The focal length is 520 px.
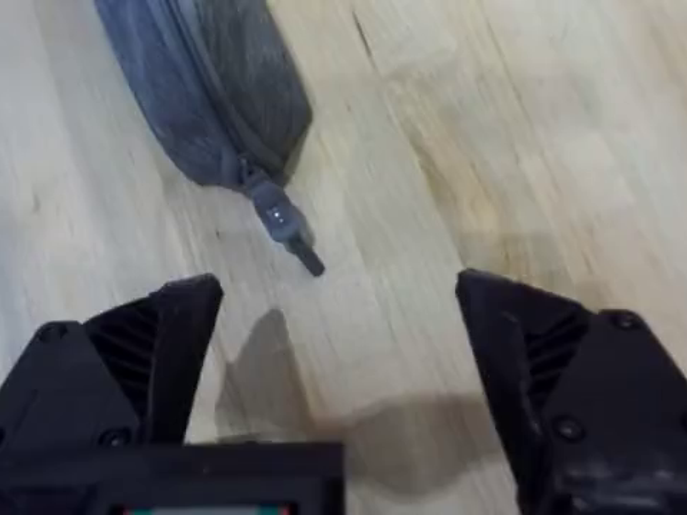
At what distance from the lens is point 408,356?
260 millimetres

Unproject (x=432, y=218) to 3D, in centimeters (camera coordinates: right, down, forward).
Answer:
(4.6, -2.0, 27.1)

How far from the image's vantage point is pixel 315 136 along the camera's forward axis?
28.6cm

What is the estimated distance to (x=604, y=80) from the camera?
0.896 ft

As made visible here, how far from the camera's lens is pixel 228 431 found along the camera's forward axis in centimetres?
26.5

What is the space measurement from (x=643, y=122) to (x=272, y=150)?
0.617 ft

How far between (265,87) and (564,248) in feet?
0.542

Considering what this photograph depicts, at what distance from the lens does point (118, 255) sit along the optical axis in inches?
11.36

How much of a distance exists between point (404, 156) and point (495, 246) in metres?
0.067

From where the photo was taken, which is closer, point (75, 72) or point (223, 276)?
point (223, 276)

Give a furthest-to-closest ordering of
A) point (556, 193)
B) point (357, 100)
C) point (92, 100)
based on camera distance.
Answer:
point (92, 100) > point (357, 100) > point (556, 193)

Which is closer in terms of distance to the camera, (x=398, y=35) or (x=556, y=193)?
(x=556, y=193)

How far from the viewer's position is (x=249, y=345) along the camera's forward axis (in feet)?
0.889

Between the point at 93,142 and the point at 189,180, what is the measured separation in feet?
0.216

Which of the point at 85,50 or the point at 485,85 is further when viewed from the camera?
the point at 85,50

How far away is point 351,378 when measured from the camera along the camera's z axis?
262 mm

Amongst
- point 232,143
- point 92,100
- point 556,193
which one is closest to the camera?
point 232,143

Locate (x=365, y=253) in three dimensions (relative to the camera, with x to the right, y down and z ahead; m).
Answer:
(0.011, -0.002, 0.272)

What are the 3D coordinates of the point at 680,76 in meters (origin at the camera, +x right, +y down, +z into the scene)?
(0.172, -0.093, 0.269)

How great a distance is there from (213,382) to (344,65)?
0.611 ft

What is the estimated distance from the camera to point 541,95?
10.84 inches

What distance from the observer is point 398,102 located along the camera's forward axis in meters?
0.284

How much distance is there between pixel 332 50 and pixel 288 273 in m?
0.129
